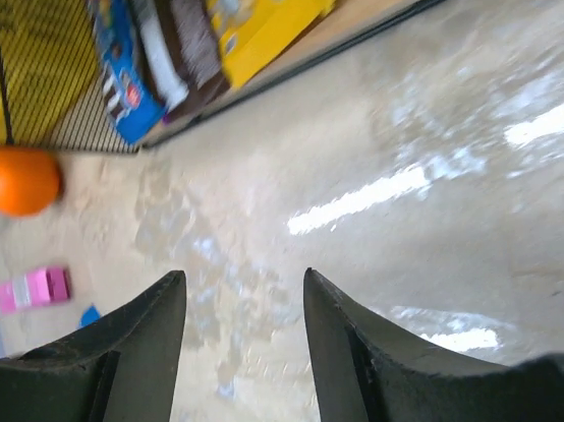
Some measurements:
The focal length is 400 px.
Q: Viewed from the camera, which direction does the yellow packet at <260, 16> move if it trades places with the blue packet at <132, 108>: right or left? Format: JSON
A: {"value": "left"}
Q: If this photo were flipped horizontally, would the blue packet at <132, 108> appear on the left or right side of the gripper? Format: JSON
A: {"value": "right"}
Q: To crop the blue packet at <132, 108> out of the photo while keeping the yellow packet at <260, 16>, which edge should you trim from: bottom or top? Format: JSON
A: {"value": "bottom"}
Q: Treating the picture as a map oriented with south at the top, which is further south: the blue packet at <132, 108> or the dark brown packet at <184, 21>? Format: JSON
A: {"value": "the dark brown packet"}
